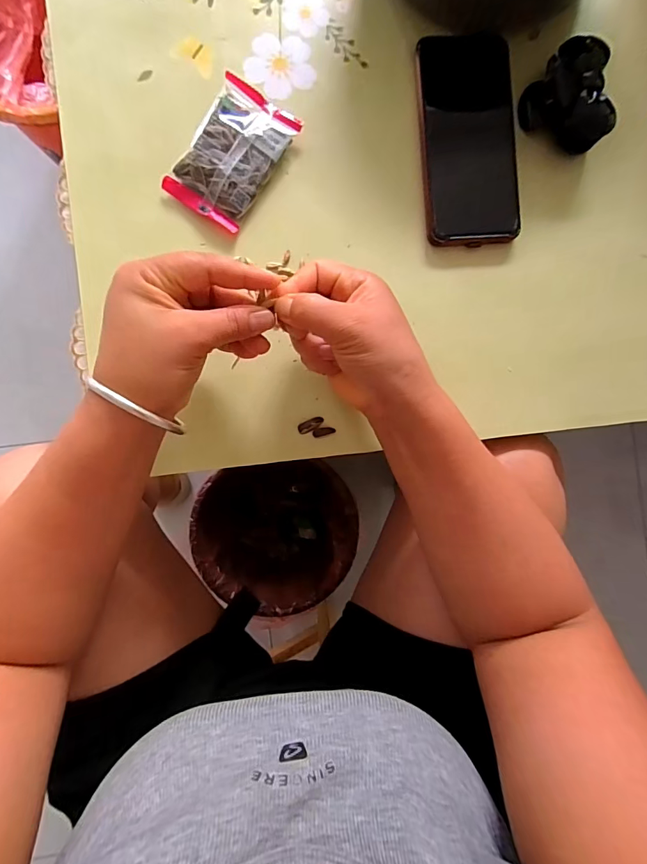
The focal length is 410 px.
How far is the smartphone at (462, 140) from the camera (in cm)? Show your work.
Edges: (462, 35), (476, 247)
Real span across the view ~ 17.5 cm
Apparent span = sqrt((476 - 462)**2 + (247 - 35)**2) = 212 px
Distance = focal length * real span / apparent span = 410 * 17.5 / 212 = 33.8 cm
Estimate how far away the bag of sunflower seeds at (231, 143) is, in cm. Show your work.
Edges: (263, 95), (191, 211)
Real span across the view ~ 10.8 cm
Apparent span = sqrt((263 - 191)**2 + (211 - 95)**2) = 137 px
Distance = focal length * real span / apparent span = 410 * 10.8 / 137 = 32.3 cm
